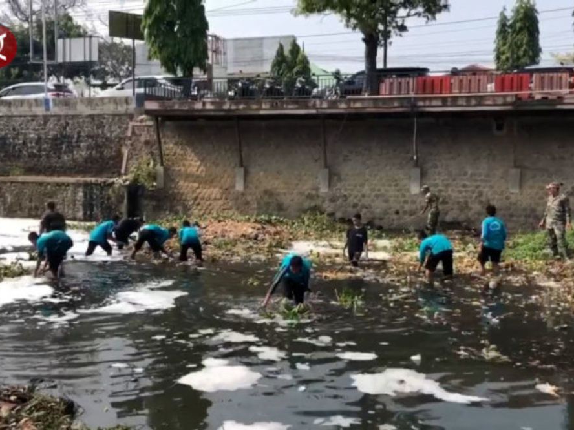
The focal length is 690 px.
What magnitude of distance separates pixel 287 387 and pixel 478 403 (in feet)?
6.95

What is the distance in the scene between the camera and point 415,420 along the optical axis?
698cm

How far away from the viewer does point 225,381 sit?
8.18 m

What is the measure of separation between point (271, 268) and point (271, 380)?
26.1ft

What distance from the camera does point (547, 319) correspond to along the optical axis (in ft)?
36.4

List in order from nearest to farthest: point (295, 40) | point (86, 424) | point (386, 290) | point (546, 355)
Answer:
point (86, 424), point (546, 355), point (386, 290), point (295, 40)

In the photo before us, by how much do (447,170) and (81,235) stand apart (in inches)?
447

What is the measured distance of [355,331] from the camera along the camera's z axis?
10454 mm

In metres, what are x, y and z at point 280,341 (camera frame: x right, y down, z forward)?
(-0.10, 1.80, 9.85)

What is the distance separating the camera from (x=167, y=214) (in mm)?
23693

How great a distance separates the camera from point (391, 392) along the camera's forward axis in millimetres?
7799

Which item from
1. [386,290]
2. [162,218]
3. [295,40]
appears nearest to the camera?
[386,290]

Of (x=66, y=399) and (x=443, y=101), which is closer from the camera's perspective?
(x=66, y=399)

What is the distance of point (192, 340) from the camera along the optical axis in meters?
9.97

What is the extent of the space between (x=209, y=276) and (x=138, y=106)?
11.7 meters

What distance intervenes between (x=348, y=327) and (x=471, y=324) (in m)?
1.93

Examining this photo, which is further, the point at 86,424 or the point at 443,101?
the point at 443,101

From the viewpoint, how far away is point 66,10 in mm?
50667

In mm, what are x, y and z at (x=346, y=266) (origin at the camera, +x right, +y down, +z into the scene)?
(1379, 1200, 15957)

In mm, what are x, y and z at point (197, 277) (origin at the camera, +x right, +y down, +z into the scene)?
(-1928, 1344, 14962)

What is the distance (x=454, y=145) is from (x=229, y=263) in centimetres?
812

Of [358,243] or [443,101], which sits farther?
[443,101]

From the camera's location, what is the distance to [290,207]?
22501 millimetres
